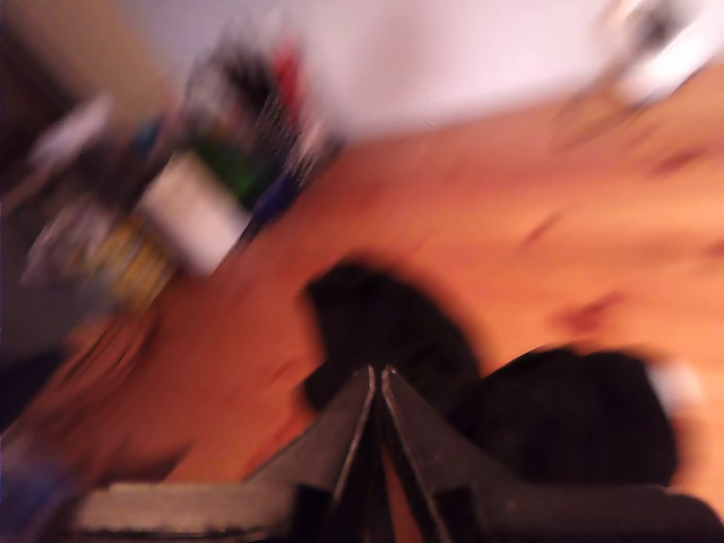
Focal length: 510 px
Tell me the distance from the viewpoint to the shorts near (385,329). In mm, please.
In this image, the depth of the shorts near (385,329) is roughly 511 millimetres.
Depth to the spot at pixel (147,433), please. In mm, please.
From the lens, the spot at pixel (147,433) is about 630 millimetres away.
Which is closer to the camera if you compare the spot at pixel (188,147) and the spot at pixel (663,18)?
Checking the spot at pixel (188,147) against the spot at pixel (663,18), the one with less depth is the spot at pixel (663,18).
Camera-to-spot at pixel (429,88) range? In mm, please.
From the lens, the spot at pixel (429,88) is about 902 millimetres away.
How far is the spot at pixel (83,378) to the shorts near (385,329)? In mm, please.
The Euclidean distance from the spot at pixel (83,378) to the shorts near (385,329) measures 504 millimetres.
